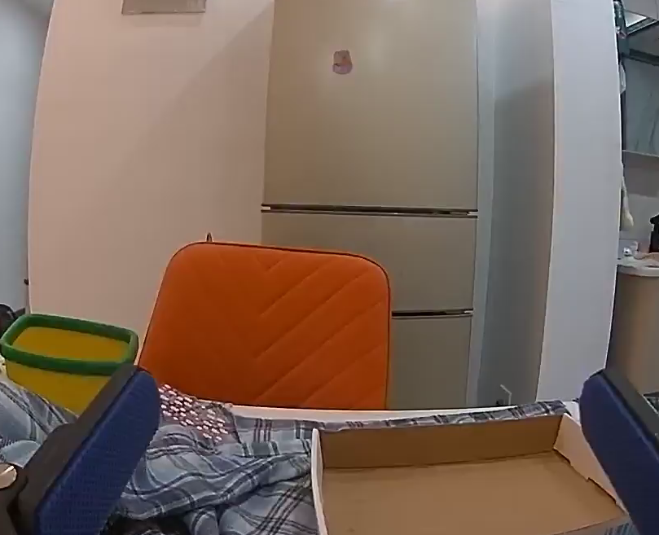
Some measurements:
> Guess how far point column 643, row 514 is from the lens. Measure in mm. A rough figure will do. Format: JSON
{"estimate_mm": 73}
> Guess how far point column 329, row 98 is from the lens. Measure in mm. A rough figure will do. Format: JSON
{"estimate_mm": 1145}
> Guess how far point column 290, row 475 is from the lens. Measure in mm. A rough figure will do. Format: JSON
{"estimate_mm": 415}
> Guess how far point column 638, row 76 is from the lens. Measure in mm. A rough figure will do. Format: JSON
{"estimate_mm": 1684}
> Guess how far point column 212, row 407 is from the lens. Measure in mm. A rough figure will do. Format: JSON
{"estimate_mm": 525}
